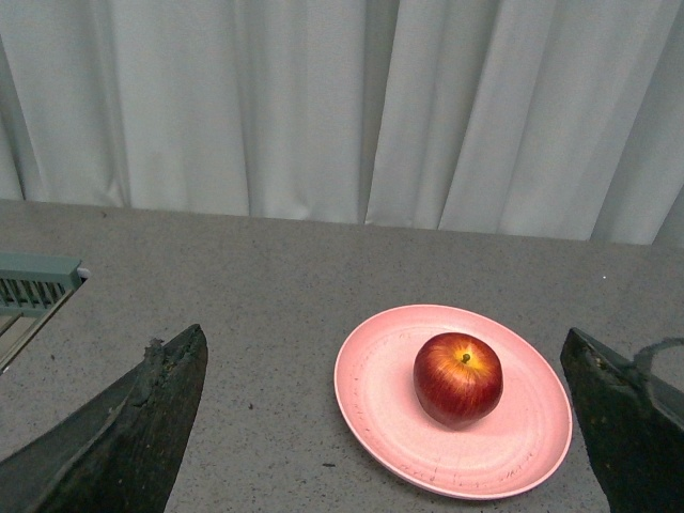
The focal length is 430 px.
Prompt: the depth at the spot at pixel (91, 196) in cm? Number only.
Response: 73.0

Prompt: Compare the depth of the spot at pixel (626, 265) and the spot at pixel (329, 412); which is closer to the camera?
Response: spot at pixel (329, 412)

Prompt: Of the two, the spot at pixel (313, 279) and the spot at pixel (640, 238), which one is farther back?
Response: spot at pixel (640, 238)

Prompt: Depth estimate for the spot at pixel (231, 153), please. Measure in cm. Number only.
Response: 67.5

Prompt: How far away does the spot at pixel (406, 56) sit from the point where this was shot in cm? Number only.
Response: 57.9

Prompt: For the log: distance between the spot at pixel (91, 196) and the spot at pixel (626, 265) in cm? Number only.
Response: 89.9

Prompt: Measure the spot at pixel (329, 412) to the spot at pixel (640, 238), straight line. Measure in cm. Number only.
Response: 64.8

